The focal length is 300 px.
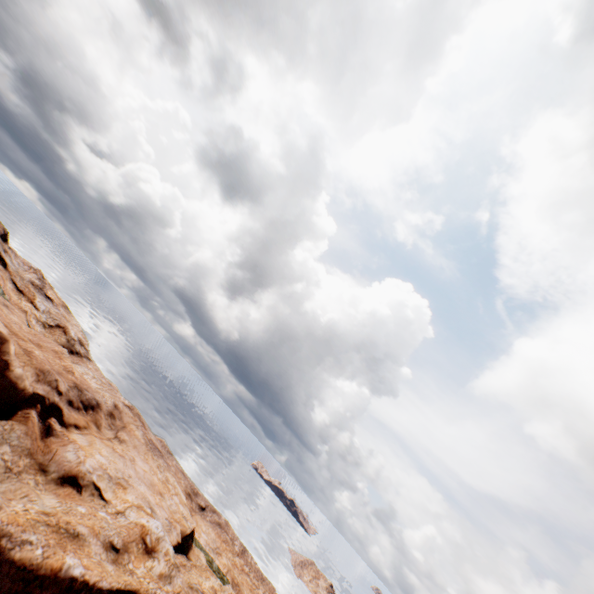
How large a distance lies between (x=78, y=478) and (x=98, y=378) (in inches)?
626

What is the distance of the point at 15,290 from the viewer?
1161 inches

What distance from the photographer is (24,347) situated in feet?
71.9

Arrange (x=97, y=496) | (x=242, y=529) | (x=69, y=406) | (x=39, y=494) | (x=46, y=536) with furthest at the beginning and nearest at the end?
(x=242, y=529) > (x=69, y=406) > (x=97, y=496) > (x=39, y=494) > (x=46, y=536)

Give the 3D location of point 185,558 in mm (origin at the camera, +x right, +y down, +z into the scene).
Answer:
(-10291, 24040, 27328)

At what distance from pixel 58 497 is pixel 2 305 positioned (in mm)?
16676

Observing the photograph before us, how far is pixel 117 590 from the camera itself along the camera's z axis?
54.1 feet

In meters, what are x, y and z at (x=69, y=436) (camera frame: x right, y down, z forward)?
(-17.68, 10.84, 23.05)

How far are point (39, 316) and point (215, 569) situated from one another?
33919mm

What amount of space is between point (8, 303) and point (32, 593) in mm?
23039

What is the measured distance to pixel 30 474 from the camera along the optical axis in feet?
61.5

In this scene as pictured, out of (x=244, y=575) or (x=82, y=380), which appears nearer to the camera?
(x=82, y=380)

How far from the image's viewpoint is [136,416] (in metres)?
35.0

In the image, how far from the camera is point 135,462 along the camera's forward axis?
2928 cm

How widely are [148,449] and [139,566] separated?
1563cm

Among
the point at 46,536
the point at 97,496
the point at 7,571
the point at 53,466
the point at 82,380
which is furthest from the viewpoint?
the point at 82,380

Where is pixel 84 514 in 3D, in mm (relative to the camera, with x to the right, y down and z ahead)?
(-13411, 13763, 18781)

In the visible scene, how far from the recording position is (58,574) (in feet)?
48.8

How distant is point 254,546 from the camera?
74125mm

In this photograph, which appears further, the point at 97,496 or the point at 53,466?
the point at 97,496

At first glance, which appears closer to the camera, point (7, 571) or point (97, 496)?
point (7, 571)

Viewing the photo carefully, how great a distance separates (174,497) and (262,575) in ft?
74.6

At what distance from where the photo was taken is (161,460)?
35.2 m
